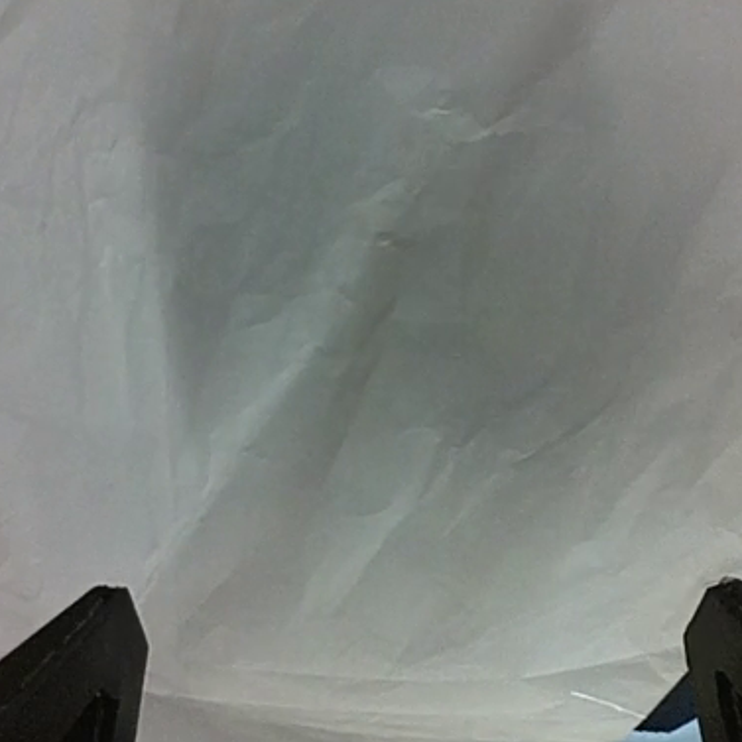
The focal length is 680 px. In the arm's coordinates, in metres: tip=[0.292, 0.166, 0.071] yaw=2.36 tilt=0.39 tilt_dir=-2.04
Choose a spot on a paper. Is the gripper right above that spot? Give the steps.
Paper: at (374, 241)
Going straight down, the gripper lands at: (461, 463)
Offset right in the picture ~ -0.021 m
Offset up in the picture ~ 0.057 m
Picture right, in the arm's axes = (cos(yaw), sin(yaw)) = (cos(2.36), sin(2.36)) = (-0.710, 0.704)
Picture up, in the arm's axes = (-sin(yaw), cos(yaw)) = (-0.704, -0.710)
Move = offset right * picture right + offset up * picture up = -0.021 * (-0.710, 0.704) + 0.057 * (-0.704, -0.710) = (-0.025, -0.055) m
Goal = tip + move = (0.292, 0.166) + (-0.025, -0.055) = (0.267, 0.111) m
Length of the move = sqrt((-0.025)**2 + (-0.055)**2) = 0.060 m
Lined up (within 0.02 m)? 0.060 >= 0.02, so no
